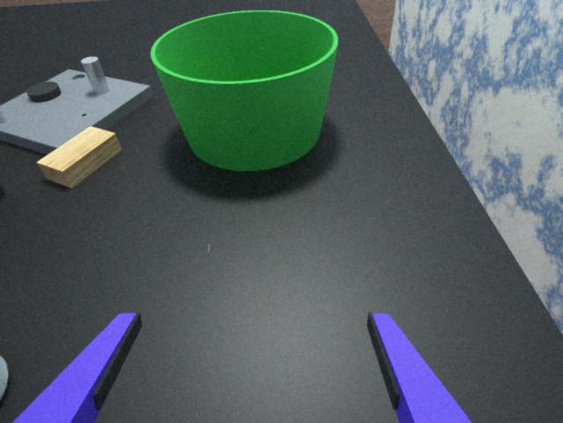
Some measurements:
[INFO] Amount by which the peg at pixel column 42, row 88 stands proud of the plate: 8 mm
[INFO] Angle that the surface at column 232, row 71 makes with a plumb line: 9°
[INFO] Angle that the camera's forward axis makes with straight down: 46°
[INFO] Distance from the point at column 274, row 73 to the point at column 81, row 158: 209 mm
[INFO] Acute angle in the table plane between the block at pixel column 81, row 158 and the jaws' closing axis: 64°
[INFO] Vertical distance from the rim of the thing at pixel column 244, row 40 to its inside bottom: 80 mm
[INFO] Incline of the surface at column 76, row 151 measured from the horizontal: 0°
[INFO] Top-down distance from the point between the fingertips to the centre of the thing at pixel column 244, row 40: 248 mm
